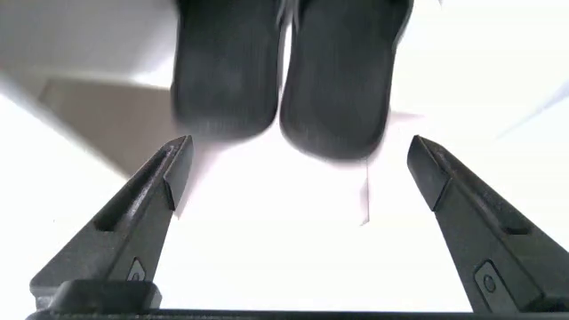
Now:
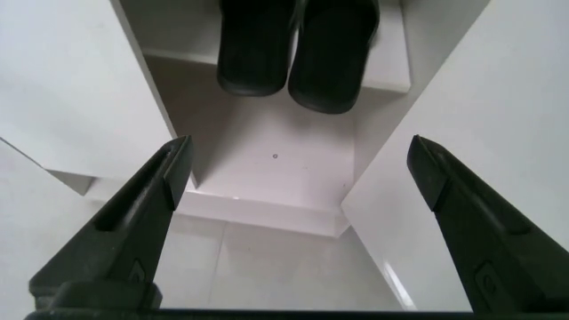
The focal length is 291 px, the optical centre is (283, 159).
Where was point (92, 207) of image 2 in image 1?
[63, 237]
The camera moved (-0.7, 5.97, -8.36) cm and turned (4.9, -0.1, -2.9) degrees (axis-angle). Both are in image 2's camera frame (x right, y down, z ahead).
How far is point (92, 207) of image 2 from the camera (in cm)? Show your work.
Same point in image 1: (63, 237)
Lens distortion: small
With the camera's turn undone = (63, 237) rotated by (-4.9, 0.1, 2.9) degrees = (54, 253)
Parallax in y = 253 − 207 = 46 px
Pixels from centre = 253 − 159 = 94 px
Depth = (focal length × move down − pixels from centre × move ahead) / parallax = (291 × 5.97 − 94 × (-8.36)) / 46 = (1737.27 − (-785.84)) / 46 = 2523.11 / 46 = 54.9 cm
